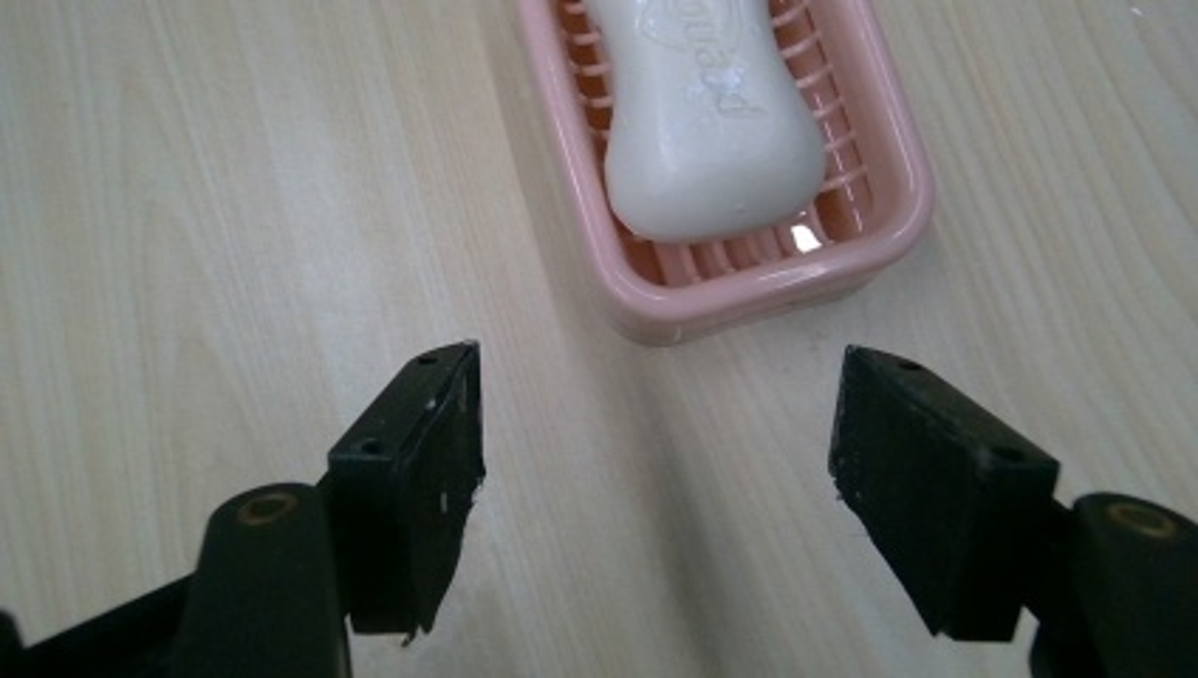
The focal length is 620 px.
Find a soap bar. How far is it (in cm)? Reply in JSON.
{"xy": [713, 162], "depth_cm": 13.5}
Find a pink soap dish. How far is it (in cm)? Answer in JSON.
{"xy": [685, 289], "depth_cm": 14.6}
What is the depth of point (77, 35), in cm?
19.4
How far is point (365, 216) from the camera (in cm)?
18.4
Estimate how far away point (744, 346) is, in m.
0.177
